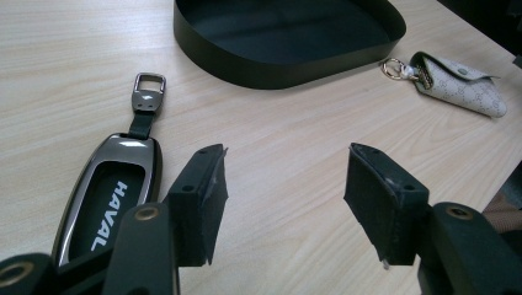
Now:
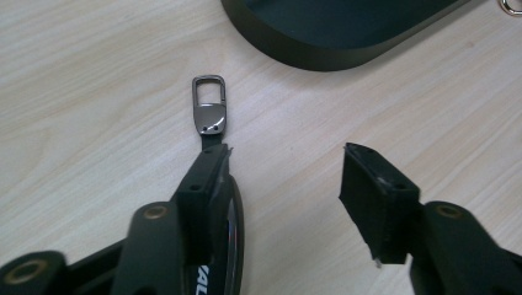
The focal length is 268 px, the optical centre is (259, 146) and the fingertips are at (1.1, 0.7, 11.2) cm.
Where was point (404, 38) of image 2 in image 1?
[315, 75]
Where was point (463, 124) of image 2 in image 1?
[366, 139]
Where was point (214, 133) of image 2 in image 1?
[148, 110]
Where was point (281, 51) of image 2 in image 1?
[219, 66]
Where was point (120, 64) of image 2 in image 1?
[72, 57]
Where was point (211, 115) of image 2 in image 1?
[148, 98]
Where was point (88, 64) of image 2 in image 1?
[41, 52]
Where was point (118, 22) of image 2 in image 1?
[81, 31]
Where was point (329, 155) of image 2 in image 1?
[252, 145]
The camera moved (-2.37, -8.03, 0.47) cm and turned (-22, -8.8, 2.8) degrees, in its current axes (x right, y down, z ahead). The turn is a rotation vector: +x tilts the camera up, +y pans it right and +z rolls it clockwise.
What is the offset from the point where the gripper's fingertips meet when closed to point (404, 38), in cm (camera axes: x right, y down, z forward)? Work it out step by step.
In image 1: (315, 75)
Lens distortion: small
Without the rotation = (315, 75) rotated by (22, 8.8, -2.8) degrees = (370, -68)
Disparity in y = -68 - 38 = -106 px
Pixels from centre = -68 - 146 = -214 px
Depth = (focal length × move down - pixels from centre × move ahead) / disparity = (268 × (-8.03) - (-214) × 0.47) / (-106) = (-2152.04 - (-100.58)) / (-106) = -2051.46 / (-106) = 19.4 cm
Right of the camera ≈ 10.7 cm
Down from the camera ≈ -7.9 cm
Offset = (right, down, depth) - fingertips = (10.7, -7.9, 19.4) - (1.1, 0.7, 11.2) = (9.6, -8.6, 8.2) cm
Between the fingers? no
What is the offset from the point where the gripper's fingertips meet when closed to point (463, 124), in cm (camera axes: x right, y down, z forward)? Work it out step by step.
In image 1: (366, 139)
Lens distortion: small
Without the rotation = (366, 139) rotated by (22, 8.8, -2.8) degrees = (428, 16)
Disparity in y = 16 - 124 = -108 px
Pixels from centre = 16 - 146 = -130 px
Depth = (focal length × move down - pixels from centre × move ahead) / disparity = (268 × (-8.03) - (-130) × 0.47) / (-108) = (-2152.04 - (-61.1)) / (-108) = -2090.94 / (-108) = 19.4 cm
Right of the camera ≈ 15.0 cm
Down from the camera ≈ -1.6 cm
Offset = (right, down, depth) - fingertips = (15.0, -1.6, 19.4) - (1.1, 0.7, 11.2) = (13.9, -2.3, 8.2) cm
Between the fingers? no
